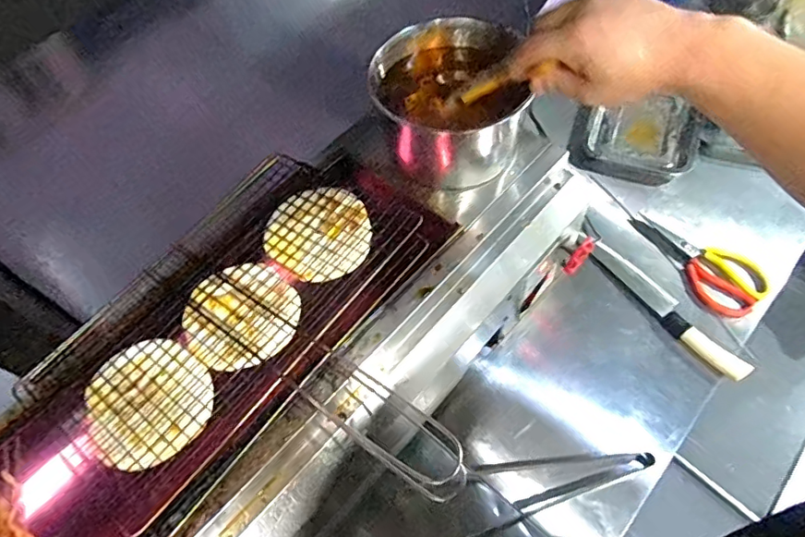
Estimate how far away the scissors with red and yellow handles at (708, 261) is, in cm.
82.7
